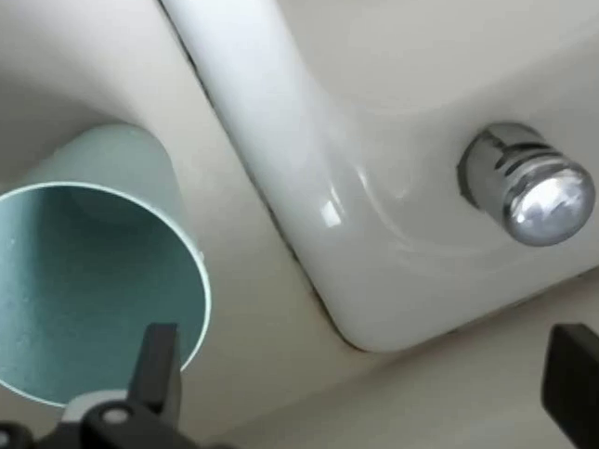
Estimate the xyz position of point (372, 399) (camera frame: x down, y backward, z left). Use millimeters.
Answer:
(98, -379, -40)

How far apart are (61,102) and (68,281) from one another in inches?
3.48

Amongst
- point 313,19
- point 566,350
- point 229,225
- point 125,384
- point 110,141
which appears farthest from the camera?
point 229,225

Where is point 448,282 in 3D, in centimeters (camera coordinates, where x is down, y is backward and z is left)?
(3.2, -38.0, -8.0)

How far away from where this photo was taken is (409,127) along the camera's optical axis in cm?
35.0

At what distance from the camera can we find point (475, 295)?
0.384 m

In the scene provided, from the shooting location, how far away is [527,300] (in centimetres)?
38.9

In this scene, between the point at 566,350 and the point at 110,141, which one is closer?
the point at 566,350

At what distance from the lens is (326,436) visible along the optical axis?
37.3 centimetres

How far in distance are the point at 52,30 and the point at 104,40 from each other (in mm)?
23

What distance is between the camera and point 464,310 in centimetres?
38.6

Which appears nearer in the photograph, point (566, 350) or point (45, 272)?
point (566, 350)

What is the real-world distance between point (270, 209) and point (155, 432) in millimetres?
263

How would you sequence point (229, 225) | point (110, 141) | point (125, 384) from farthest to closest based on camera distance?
point (229, 225) → point (110, 141) → point (125, 384)

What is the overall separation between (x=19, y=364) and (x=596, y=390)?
0.191 meters

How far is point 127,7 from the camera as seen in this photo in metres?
0.310

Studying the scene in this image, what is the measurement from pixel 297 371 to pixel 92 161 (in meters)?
0.205

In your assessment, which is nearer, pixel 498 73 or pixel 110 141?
pixel 110 141

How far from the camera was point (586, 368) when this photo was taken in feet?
0.480

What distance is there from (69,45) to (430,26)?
169mm

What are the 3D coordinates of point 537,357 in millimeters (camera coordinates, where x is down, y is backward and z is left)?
(68, -356, -120)

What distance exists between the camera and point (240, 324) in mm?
385

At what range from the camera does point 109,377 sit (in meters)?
0.250
